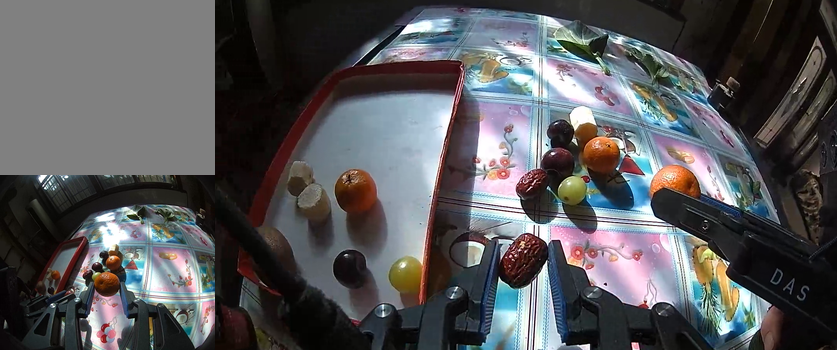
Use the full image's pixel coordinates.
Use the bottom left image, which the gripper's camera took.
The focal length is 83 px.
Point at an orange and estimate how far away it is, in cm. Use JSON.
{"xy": [107, 284], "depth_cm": 10.9}
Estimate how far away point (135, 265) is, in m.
0.194
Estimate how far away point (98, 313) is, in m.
0.157
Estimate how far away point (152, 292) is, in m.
0.142
